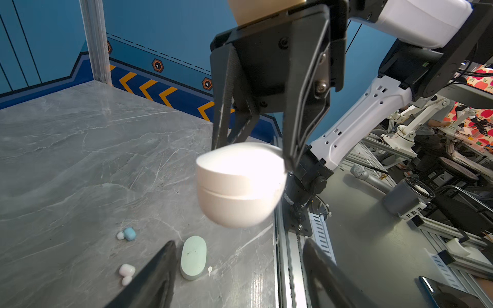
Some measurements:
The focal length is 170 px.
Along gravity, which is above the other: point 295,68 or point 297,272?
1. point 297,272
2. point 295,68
2.

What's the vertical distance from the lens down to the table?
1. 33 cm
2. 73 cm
1.

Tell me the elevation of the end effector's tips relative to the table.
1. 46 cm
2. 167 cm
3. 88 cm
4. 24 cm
4.

